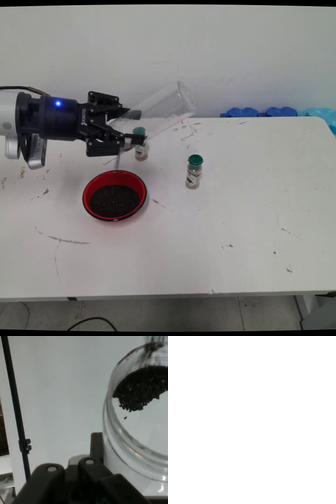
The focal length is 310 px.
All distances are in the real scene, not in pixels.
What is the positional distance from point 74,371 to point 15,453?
0.358m

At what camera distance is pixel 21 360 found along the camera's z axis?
1098 millimetres

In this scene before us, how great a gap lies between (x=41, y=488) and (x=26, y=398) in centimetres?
102.5

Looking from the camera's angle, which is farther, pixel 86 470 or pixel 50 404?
pixel 50 404

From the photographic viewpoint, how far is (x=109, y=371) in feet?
3.558

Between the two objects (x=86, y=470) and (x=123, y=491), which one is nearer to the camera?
(x=123, y=491)

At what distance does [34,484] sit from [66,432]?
101.4cm

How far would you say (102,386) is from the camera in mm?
1096

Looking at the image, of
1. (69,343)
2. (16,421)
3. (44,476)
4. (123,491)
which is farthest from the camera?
(69,343)

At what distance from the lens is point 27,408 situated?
1.133 metres

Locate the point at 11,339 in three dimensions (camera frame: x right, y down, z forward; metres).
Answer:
(-0.246, -0.276, 1.083)

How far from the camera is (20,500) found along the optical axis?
4.58 inches

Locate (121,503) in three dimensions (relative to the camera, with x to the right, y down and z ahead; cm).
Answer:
(1.2, 2.7, 10.3)

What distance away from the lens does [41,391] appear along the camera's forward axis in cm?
111.6

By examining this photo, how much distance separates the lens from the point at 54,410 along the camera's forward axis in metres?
1.126

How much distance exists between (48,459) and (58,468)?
1039 mm

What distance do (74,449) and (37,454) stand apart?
140 millimetres

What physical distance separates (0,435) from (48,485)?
5.588 ft

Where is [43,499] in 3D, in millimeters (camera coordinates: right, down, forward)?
(-15, 29, 118)

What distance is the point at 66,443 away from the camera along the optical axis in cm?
114.9

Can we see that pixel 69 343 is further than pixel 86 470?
Yes

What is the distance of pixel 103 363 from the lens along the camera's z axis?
1.080m

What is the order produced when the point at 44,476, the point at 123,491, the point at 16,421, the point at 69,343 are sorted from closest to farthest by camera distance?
1. the point at 123,491
2. the point at 44,476
3. the point at 16,421
4. the point at 69,343
